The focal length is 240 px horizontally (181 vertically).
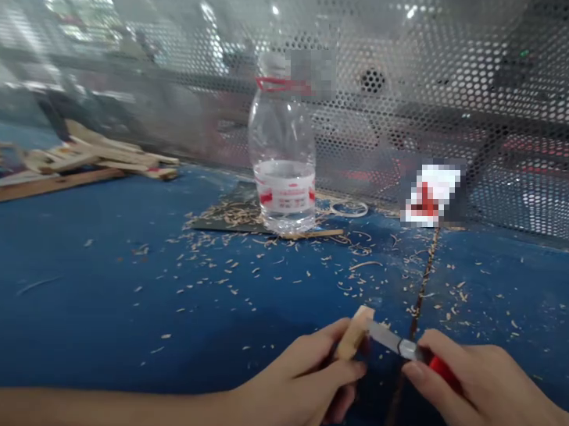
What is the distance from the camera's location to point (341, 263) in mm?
372

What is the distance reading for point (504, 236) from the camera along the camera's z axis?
401 mm

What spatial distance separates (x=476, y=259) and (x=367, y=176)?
0.441m

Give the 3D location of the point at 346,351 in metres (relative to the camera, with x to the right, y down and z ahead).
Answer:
(0.049, 0.155, 0.184)

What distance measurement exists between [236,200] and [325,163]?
1.163 ft

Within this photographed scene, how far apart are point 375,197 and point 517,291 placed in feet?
1.281

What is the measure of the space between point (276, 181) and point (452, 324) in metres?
0.357

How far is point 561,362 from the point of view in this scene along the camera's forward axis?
0.592ft

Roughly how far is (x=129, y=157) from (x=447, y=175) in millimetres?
814

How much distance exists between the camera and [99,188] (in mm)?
717

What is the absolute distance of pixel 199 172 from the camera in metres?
0.779

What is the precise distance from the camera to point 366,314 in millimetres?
197

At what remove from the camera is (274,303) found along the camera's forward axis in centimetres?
31.9

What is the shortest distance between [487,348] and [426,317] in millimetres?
112

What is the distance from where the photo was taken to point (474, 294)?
10.96 inches

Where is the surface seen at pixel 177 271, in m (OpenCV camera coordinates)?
(-0.146, 0.116, 0.406)

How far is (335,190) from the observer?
621 mm

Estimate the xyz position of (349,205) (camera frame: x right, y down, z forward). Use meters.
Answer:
(0.146, -0.025, 0.546)
